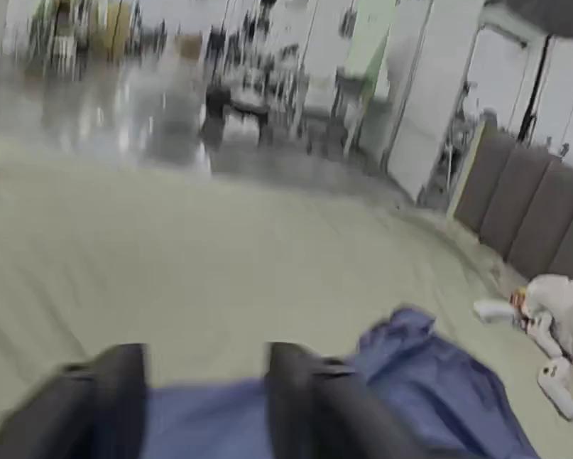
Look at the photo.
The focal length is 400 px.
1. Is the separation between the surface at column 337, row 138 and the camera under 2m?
no
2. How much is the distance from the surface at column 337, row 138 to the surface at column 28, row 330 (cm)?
482.6cm
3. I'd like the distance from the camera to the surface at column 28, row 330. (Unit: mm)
433mm
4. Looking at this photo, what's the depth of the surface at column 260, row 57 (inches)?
157.6in
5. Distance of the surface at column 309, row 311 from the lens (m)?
0.691m
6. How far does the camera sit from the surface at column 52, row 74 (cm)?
443.1cm
